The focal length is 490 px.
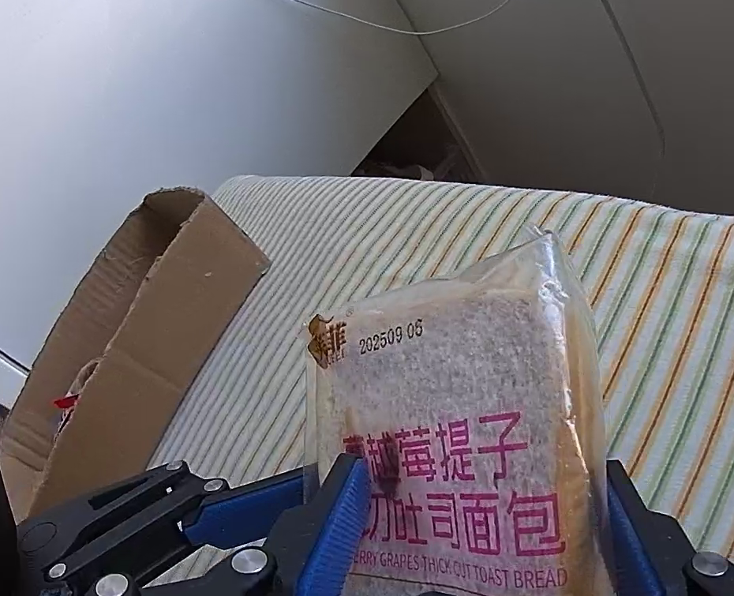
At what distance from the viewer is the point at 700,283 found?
14.3 centimetres

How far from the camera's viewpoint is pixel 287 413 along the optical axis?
22.4 centimetres

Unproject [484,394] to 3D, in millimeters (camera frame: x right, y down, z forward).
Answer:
(24, 20, 97)

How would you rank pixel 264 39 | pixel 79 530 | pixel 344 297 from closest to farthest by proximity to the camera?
pixel 79 530 → pixel 344 297 → pixel 264 39

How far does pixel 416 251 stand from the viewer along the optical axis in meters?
0.237

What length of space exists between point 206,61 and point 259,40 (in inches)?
2.67

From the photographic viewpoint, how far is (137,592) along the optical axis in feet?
0.226

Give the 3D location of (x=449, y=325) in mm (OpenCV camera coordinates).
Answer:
(18, 6, 107)

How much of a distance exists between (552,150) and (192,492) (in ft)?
2.097

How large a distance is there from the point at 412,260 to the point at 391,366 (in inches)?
4.95

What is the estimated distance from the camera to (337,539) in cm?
8.8

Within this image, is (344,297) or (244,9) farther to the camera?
(244,9)

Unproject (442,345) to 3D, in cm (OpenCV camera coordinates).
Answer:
(1.7, 1.0, 10.7)

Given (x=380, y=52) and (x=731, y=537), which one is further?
(x=380, y=52)

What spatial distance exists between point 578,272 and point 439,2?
1.702ft

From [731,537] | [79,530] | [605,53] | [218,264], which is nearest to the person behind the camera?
[731,537]

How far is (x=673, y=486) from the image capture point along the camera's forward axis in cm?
11.3

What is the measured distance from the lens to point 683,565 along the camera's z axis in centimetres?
5.9

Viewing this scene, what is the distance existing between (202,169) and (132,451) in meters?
0.326

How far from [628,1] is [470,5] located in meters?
0.201

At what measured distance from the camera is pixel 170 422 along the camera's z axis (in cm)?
27.9

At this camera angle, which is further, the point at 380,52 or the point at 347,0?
the point at 380,52

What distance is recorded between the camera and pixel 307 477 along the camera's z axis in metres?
0.136
